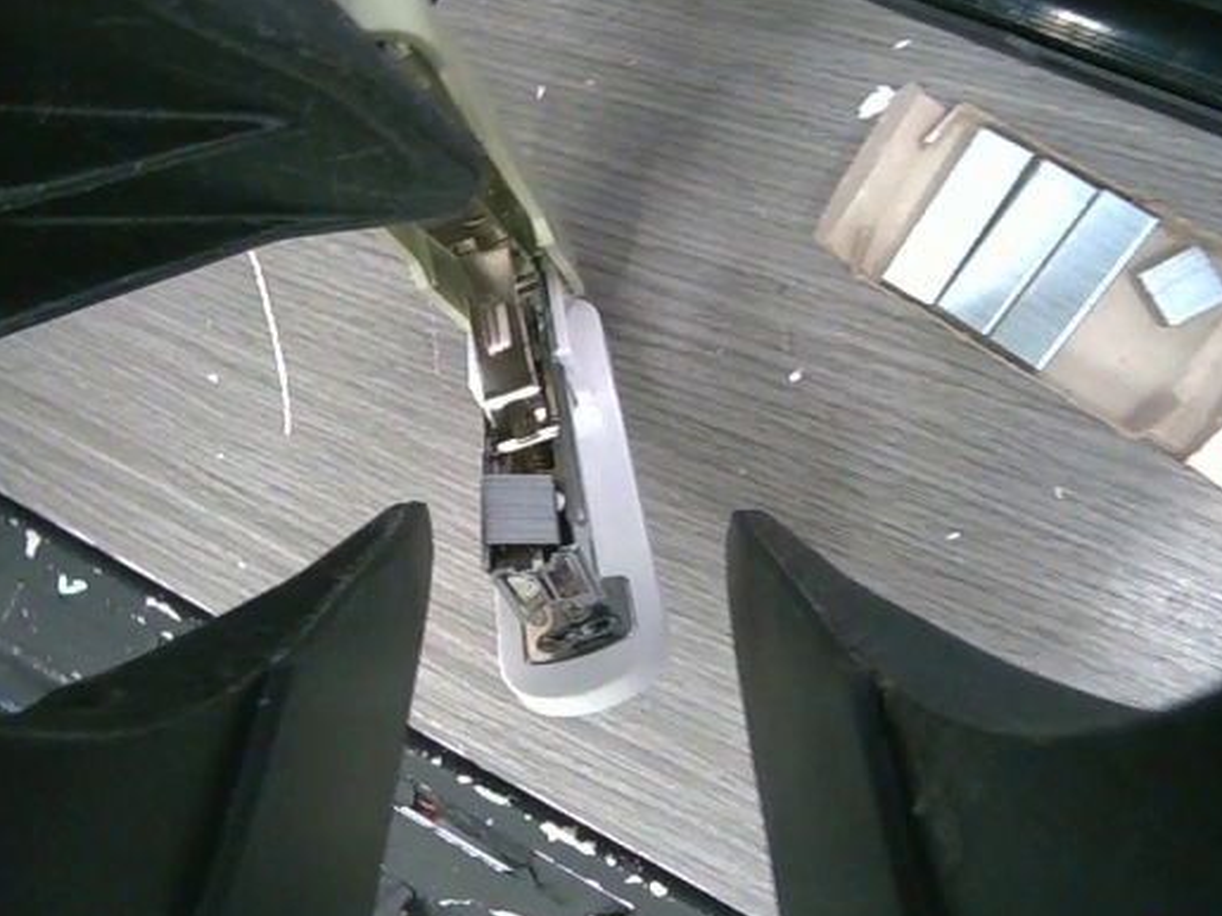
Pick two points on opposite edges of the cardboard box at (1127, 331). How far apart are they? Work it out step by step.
Actual size ~ 4.1 cm
Edge pixels: (1082, 409), (1192, 223)
Size in the image = sqrt((1192 - 1082)**2 + (409 - 223)**2) = 216 px
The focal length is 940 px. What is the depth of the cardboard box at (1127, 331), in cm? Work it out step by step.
Depth = focal length * actual size / size in the image = 940 * 4.1 / 216 = 17.8 cm
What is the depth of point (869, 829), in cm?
8.0
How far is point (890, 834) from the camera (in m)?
0.075
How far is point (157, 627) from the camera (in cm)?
28.8
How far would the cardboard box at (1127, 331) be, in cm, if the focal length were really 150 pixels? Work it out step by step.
Depth = focal length * actual size / size in the image = 150 * 4.1 / 216 = 2.8 cm
